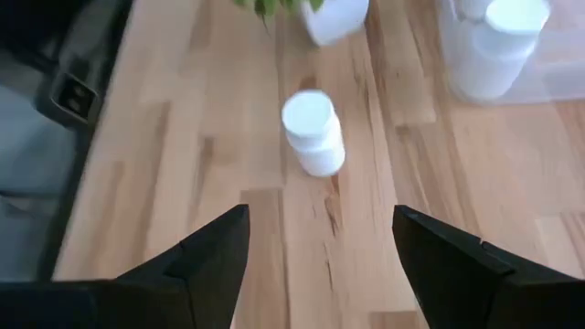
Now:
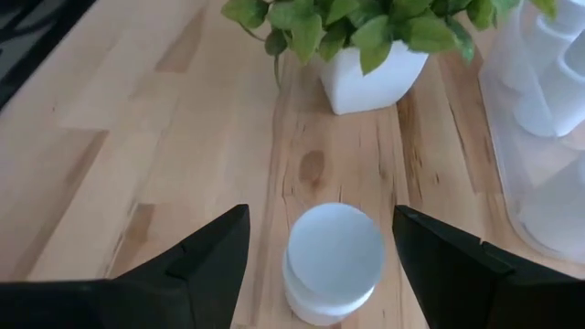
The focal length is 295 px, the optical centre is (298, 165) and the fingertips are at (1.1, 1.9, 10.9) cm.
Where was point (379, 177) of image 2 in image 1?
[355, 82]
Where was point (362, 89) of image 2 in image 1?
[330, 20]
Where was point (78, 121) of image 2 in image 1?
[150, 98]
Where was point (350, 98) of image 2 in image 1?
[323, 30]
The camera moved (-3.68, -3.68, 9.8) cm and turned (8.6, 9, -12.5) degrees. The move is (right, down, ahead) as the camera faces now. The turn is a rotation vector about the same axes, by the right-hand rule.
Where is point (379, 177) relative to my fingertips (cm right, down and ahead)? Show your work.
Same point in image 1: (355, 82)
Lens distortion: small
Without the rotation = (355, 82) rotated by (-8.6, -9, 12.5) degrees = (318, 138)
Shift in x = 318 - 379 = -61 px
Pixels from centre = 318 - 298 = 20 px
Depth = (focal length × move right - pixels from centre × move ahead) / shift = (295 × (-3.68) - 20 × 9.8) / (-61) = (-1085.6 - 196) / (-61) = -1281.6 / (-61) = 21.0 cm
Right of the camera = (x - centre x) × depth / focal length = (379 - 298) × 21.0 / 295 = 5.8 cm
Down from the camera = (y - centre y) × depth / focal length = (177 - 165) × 21.0 / 295 = 0.9 cm
Offset = (right, down, depth) - fingertips = (5.8, 0.9, 21.0) - (1.1, 1.9, 10.9) = (4.7, -1.0, 10.1) cm
Is that point where the fingertips would close? no
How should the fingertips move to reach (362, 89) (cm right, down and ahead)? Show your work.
Same point in image 1: (330, 20)
Lens distortion: small
Without the rotation = (330, 20) rotated by (-8.6, -9, 12.5) degrees = (307, 77)
Shift in x = 307 - 362 = -55 px
Pixels from centre = 307 - 298 = 9 px
Depth = (focal length × move right - pixels from centre × move ahead) / shift = (295 × (-3.68) - 9 × 9.8) / (-55) = (-1085.6 - 88.2) / (-55) = -1173.8 / (-55) = 21.3 cm
Right of the camera = (x - centre x) × depth / focal length = (362 - 298) × 21.3 / 295 = 4.6 cm
Down from the camera = (y - centre y) × depth / focal length = (89 - 165) × 21.3 / 295 = -5.5 cm
Offset = (right, down, depth) - fingertips = (4.6, -5.5, 21.3) - (1.1, 1.9, 10.9) = (3.5, -7.4, 10.4) cm
Is that point where the fingertips would close? no
